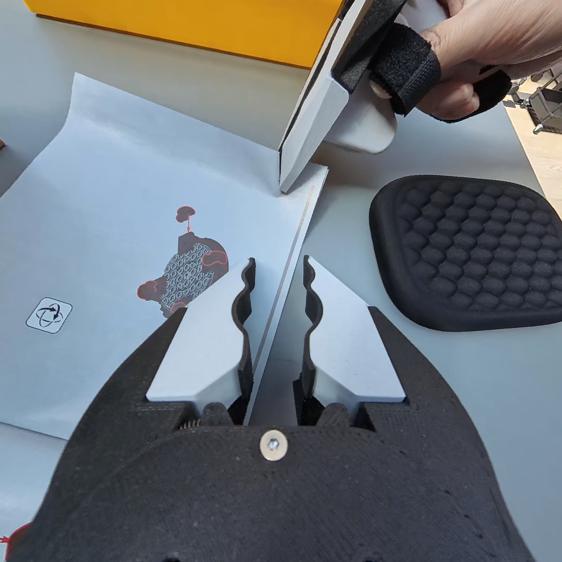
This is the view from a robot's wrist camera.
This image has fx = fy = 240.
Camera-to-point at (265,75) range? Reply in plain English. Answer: The distance between the lens and the point at (265,75) is 21.2 cm.
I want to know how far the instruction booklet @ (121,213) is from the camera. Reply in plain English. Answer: The depth of the instruction booklet @ (121,213) is 14.9 cm.
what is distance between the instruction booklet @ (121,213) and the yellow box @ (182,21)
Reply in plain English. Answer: In the real scene, the instruction booklet @ (121,213) and the yellow box @ (182,21) are separated by 17.0 cm, point to point.
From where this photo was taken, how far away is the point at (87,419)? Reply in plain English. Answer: The point at (87,419) sits 5.9 cm from the camera.
